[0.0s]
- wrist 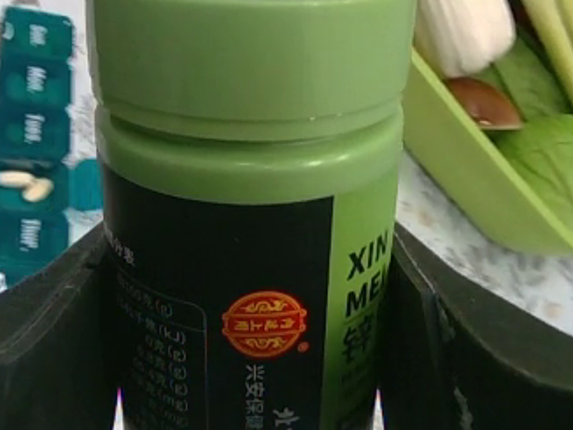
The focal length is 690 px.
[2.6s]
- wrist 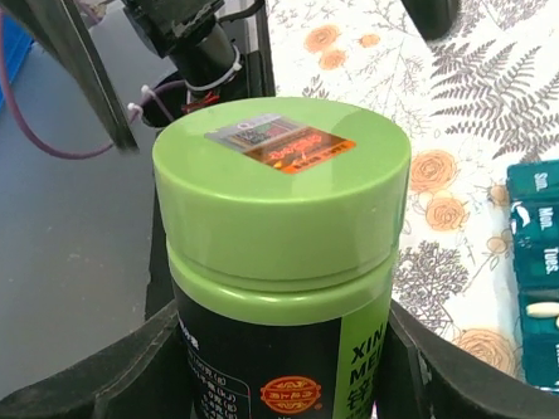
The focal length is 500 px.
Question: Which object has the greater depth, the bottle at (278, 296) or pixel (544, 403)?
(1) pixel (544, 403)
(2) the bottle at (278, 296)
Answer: 2

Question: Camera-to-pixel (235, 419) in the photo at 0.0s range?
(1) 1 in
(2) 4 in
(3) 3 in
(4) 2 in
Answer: 2

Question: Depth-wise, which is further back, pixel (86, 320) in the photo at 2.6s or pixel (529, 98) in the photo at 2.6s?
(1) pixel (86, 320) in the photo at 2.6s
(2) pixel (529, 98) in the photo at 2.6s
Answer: 1

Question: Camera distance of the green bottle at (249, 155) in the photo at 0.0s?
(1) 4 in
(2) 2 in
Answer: 1

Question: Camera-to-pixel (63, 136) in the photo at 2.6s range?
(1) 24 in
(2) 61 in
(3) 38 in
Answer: 1

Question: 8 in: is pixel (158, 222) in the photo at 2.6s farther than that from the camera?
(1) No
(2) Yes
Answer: 2

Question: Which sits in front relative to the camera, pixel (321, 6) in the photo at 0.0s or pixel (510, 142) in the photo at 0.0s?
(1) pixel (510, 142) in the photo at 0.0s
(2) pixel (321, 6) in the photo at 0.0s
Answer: 2

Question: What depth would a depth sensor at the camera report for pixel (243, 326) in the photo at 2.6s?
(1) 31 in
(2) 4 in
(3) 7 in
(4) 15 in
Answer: 2

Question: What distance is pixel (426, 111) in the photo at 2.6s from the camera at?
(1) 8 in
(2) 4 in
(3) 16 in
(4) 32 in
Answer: 3

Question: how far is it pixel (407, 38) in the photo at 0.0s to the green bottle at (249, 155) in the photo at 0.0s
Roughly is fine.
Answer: 1 in

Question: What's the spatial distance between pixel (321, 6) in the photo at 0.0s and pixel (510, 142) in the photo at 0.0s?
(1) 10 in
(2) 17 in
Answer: 2

